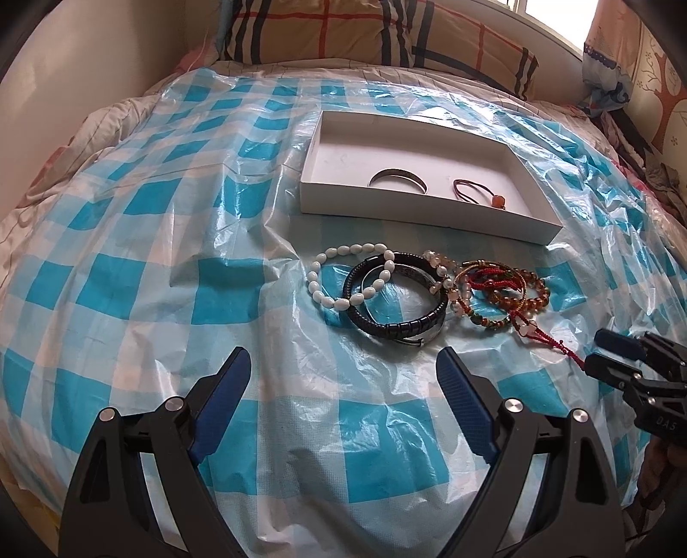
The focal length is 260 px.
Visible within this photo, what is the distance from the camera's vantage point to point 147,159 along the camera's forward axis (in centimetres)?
28.4

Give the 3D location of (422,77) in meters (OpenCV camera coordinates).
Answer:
(0.242, -0.603, 0.588)

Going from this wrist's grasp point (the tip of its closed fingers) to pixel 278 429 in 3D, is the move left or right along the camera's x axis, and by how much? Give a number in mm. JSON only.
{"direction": "left", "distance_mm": 34}

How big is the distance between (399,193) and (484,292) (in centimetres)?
11.1

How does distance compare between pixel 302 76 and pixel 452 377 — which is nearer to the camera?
pixel 452 377

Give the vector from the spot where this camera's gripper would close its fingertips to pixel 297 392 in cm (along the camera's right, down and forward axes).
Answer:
(-2.3, 2.6, 0.4)

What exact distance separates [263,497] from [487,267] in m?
0.241

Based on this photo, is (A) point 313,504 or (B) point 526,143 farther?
(B) point 526,143

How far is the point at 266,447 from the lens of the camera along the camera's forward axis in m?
0.122

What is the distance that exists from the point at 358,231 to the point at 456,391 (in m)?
0.172

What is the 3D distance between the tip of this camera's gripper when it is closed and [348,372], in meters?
0.029

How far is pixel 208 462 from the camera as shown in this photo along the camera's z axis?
110 millimetres

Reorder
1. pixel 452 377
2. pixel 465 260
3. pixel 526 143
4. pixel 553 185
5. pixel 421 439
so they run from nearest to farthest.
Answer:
1. pixel 452 377
2. pixel 421 439
3. pixel 465 260
4. pixel 553 185
5. pixel 526 143

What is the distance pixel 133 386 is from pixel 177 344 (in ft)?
0.153

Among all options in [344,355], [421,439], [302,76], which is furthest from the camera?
[302,76]

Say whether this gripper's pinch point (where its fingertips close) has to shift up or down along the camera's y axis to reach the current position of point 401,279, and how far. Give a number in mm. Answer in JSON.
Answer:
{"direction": "up", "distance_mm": 36}

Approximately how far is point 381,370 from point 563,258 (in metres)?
0.254

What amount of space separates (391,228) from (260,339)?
0.150 m

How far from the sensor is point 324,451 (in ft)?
0.366

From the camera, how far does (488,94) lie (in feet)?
1.867

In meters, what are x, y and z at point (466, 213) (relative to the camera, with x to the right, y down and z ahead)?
(0.116, -0.063, 0.222)

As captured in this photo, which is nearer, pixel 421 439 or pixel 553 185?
pixel 421 439

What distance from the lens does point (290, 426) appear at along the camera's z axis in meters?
0.123

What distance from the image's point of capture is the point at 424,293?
20.1cm

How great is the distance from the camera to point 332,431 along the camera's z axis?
0.120m

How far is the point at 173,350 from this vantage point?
0.496ft

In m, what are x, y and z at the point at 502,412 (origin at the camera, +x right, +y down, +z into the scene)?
(0.051, 0.041, 0.065)
